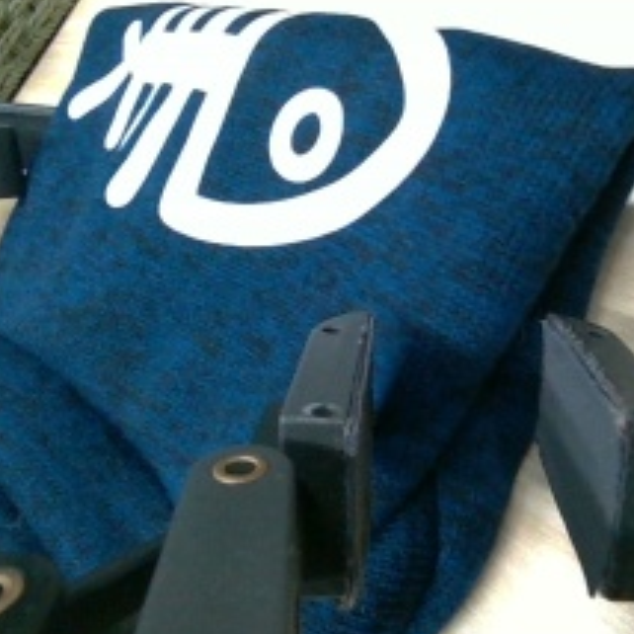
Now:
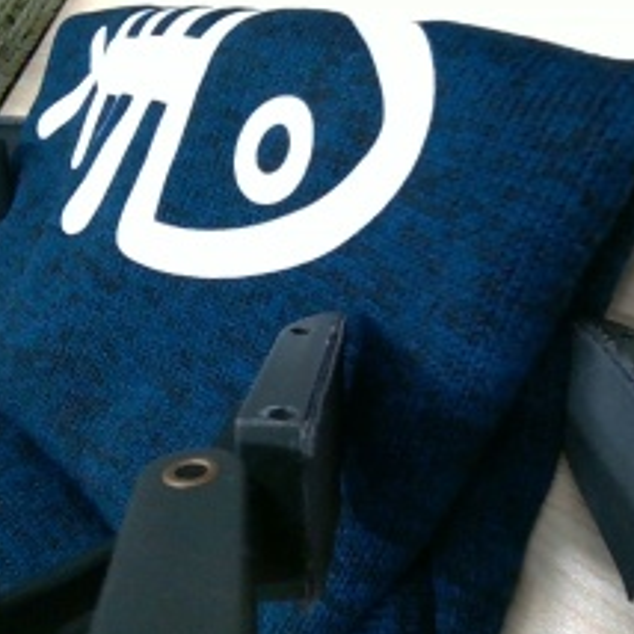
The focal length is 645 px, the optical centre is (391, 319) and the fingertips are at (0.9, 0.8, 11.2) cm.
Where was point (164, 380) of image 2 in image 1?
[200, 336]
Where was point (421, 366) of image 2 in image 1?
[430, 315]
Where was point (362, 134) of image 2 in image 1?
[386, 122]
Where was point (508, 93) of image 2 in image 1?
[512, 90]
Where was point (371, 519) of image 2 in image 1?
[387, 448]
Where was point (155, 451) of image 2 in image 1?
[192, 398]
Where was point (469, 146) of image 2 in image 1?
[478, 132]
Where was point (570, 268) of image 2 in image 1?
[559, 234]
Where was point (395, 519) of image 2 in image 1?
[407, 446]
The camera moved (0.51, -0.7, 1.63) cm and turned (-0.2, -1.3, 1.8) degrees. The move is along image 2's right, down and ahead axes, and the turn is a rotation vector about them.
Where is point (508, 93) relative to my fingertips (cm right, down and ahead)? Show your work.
In image 1: (512, 90)
Lens distortion: small, but there's too little parallax to triangulate reliably
Estimated depth ≈ 9.5 cm
Right of the camera = (x - centre x) * depth / focal length = (508 - 391) * 9.5 / 645 = 1.7 cm
Down from the camera = (y - centre y) * depth / focal length = (93 - 319) * 9.5 / 645 = -3.3 cm
From the fingertips = (right, down, depth) - fingertips = (1.7, -3.3, 9.5) - (0.9, 0.8, 11.2) = (0.8, -4.1, -1.7) cm
Is that point where the fingertips would close? no
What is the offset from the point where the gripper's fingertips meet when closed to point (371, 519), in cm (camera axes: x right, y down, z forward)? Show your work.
In image 1: (387, 448)
Lens distortion: small
Corrected for the turn = (387, 448) rotated by (0.2, 1.3, -1.8) degrees = (406, 446)
Parallax in y = 446 - 519 = -73 px
Pixels from centre = 446 - 319 = 127 px
Depth = (focal length * move down - pixels from centre * move ahead) / parallax = (645 * (-0.7) - 127 * 1.63) / (-73) = (-451.5 - 207.01) / (-73) = -658.51 / (-73) = 9.0 cm
Right of the camera = (x - centre x) * depth / focal length = (371 - 391) * 9.0 / 645 = -0.3 cm
Down from the camera = (y - centre y) * depth / focal length = (519 - 319) * 9.0 / 645 = 2.8 cm
From the fingertips = (right, down, depth) - fingertips = (-0.3, 2.8, 9.0) - (0.9, 0.8, 11.2) = (-1.2, 2.0, -2.2) cm
Is that point where the fingertips would close? maybe
